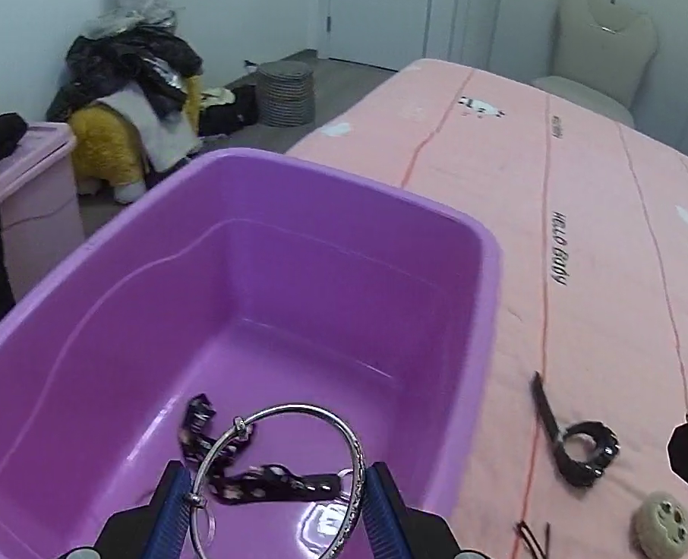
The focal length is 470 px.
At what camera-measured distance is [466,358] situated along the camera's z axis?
25.3 cm

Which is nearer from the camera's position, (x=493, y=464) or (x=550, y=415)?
(x=493, y=464)

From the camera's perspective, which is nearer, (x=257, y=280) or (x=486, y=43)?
(x=257, y=280)

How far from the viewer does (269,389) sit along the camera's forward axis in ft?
1.403

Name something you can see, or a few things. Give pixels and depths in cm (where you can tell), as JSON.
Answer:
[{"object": "purple tub", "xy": [474, 373], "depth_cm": 24.5}, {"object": "beige round clip", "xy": [661, 528], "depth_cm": 33.1}, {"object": "dark patterned band", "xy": [254, 479]}, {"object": "pink bedspread", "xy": [619, 274], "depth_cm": 66.6}, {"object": "pink bin", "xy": [42, 203], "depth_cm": 89.8}, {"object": "silver bangle", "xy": [328, 553]}]

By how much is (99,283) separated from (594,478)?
46.1cm

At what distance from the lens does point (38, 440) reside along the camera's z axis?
24.3cm

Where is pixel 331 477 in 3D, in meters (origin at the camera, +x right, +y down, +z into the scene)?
(-0.008, 0.165, 0.366)

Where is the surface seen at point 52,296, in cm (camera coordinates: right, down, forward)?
(-17.3, 0.5, 24.0)

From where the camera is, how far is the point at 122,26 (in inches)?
49.48

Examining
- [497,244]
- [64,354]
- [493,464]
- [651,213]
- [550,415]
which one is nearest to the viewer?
[64,354]

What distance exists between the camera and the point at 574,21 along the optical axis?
1.636 metres

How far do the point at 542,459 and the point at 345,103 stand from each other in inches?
85.19

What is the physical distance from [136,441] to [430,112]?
2.999 ft

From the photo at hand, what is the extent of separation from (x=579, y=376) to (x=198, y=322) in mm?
434

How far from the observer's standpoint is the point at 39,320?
23.2cm

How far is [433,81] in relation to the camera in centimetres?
120.9

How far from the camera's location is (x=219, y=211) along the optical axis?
0.403 metres
